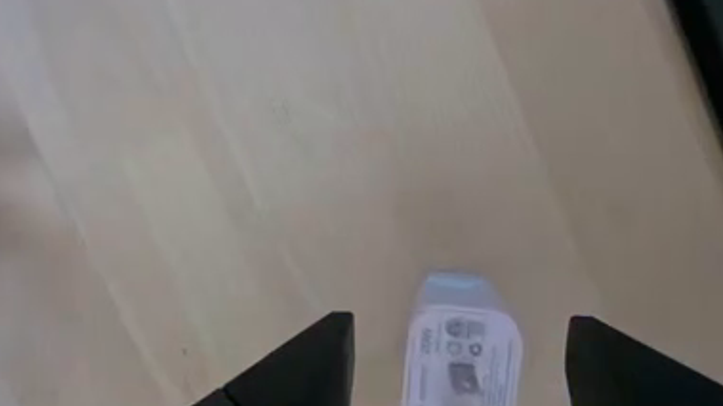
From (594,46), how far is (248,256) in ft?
0.40

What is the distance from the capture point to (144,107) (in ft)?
0.64

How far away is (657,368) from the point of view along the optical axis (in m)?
0.08

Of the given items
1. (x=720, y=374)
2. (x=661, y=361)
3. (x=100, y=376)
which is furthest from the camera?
(x=100, y=376)

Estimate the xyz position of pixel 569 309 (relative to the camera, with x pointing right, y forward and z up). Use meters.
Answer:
(0.064, 0.185, -0.033)

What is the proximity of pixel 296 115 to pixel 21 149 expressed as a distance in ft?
0.29

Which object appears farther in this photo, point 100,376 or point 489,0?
point 100,376

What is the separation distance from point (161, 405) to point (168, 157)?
8.0 cm

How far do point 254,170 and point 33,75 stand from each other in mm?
75

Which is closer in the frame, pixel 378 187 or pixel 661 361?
pixel 661 361

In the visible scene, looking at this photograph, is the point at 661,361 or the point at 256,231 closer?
the point at 661,361

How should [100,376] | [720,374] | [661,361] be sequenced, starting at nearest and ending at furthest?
1. [661,361]
2. [720,374]
3. [100,376]

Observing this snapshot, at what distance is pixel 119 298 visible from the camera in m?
0.20

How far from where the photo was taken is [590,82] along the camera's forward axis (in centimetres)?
18.0

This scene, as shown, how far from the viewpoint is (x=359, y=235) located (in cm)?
19.1

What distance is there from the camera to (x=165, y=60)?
19.3cm

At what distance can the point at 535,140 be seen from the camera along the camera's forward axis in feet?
0.60

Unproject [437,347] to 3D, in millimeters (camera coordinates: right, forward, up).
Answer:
(19, 147, -35)

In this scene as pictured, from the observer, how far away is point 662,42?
17.7cm

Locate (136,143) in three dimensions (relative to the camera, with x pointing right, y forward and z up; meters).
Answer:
(-0.069, 0.196, 0.018)

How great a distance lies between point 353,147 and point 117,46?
0.08m

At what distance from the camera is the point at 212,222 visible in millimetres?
195

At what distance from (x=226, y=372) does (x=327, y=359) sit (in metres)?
0.12
